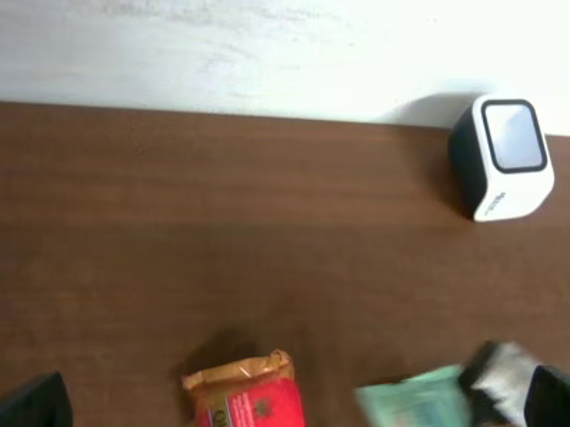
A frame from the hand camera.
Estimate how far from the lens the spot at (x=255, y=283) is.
about 17.4 inches

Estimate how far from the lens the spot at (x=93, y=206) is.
about 18.0 inches

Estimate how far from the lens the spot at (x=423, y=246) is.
about 19.6 inches

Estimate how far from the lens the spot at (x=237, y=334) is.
about 16.2 inches

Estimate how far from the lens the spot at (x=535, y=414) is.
about 3.3 inches

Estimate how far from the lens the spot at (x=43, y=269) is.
about 16.4 inches

